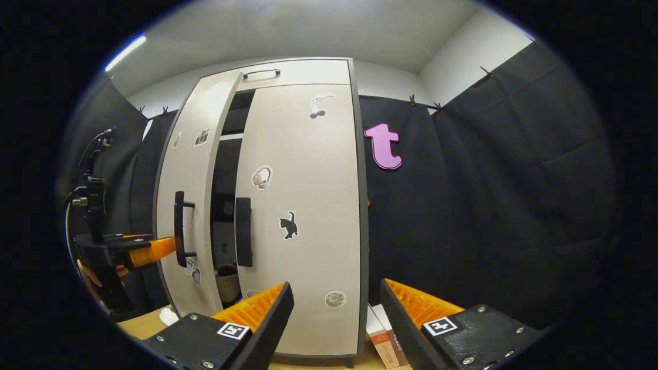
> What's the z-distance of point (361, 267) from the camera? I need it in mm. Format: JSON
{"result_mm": 320}
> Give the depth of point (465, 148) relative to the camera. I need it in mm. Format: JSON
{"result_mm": 751}
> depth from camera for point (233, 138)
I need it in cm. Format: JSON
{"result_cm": 41.9}
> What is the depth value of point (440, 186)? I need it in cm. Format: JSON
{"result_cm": 82.9}
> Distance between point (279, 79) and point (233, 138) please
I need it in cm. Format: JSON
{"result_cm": 21.7}
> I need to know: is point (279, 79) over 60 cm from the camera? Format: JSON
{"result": false}
